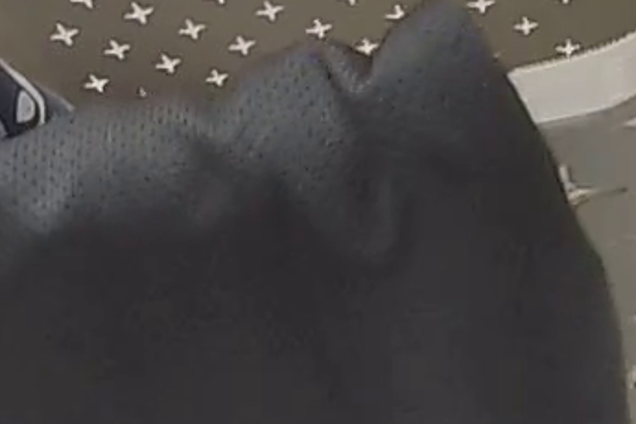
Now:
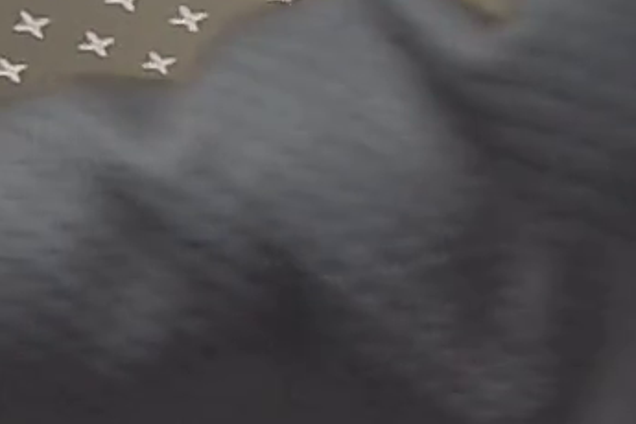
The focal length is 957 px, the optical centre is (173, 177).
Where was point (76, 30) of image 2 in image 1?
[122, 1]
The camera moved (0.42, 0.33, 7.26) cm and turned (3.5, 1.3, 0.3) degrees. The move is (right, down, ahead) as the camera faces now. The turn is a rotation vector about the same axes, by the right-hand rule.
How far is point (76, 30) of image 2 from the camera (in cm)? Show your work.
In image 1: (122, 1)
Lens distortion: small
With the camera's turn undone = (122, 1) rotated by (-3.5, -1.3, -0.3) degrees = (100, 61)
Parallax in y = 61 - 30 = 31 px
Pixels from centre = 61 - 177 = -116 px
Depth = (focal length * move down - pixels from centre * move ahead) / parallax = (957 * 0.33 - (-116) * 7.26) / 31 = (315.81 - (-842.16)) / 31 = 1157.97 / 31 = 37.4 cm
